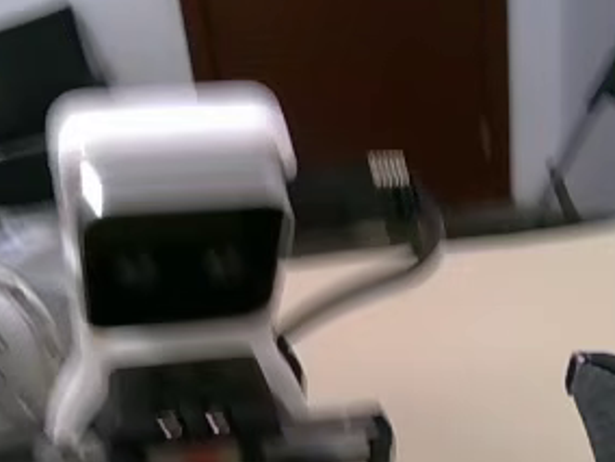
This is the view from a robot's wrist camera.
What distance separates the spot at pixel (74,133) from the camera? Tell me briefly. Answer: Maybe 6.2 inches.
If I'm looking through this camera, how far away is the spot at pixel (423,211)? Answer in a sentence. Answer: Its depth is about 8.4 inches.
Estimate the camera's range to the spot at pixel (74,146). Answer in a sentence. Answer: It's about 6.1 inches away.
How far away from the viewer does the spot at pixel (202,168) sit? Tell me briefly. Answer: 6.2 inches, roughly.
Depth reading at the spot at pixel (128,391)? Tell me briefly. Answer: 7.1 inches or so.
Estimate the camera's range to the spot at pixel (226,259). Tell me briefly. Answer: Looks like 6.7 inches.
